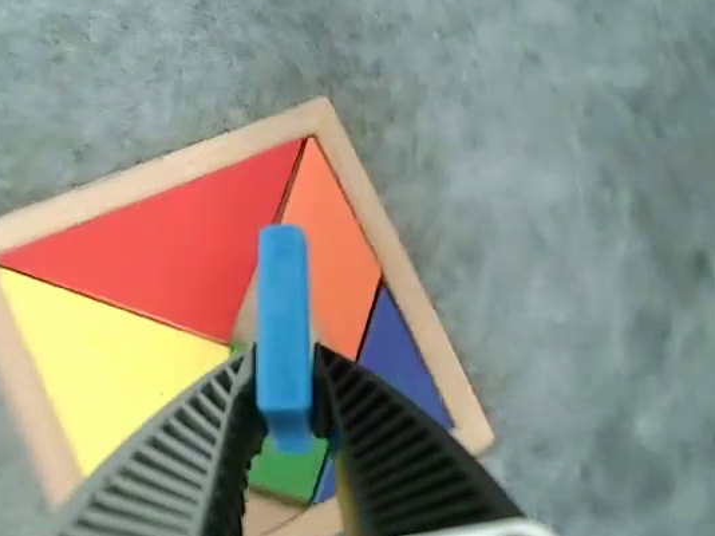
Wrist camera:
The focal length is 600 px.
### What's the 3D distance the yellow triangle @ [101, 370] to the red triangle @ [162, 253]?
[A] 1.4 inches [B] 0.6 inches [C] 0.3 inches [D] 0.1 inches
A

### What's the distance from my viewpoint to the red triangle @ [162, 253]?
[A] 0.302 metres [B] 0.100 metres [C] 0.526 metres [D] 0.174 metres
D

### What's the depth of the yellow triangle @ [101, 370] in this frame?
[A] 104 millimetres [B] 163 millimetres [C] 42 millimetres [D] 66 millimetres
B

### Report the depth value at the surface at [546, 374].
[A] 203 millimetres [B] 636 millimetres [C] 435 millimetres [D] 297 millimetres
A

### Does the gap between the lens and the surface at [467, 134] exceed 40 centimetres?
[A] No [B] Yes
A

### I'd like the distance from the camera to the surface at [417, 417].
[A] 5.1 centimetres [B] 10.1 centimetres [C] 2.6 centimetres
B

